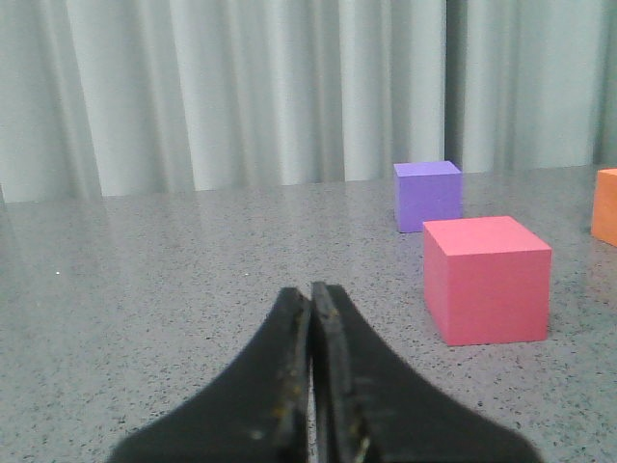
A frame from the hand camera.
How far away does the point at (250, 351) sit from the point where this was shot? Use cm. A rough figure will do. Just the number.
9
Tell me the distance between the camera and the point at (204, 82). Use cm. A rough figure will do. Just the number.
69
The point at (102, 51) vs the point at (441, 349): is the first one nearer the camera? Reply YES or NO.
NO
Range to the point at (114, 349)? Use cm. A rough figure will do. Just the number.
32
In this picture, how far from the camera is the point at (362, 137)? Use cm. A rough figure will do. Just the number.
70
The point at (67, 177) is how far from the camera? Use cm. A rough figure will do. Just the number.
75
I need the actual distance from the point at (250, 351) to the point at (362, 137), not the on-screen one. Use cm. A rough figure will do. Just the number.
63
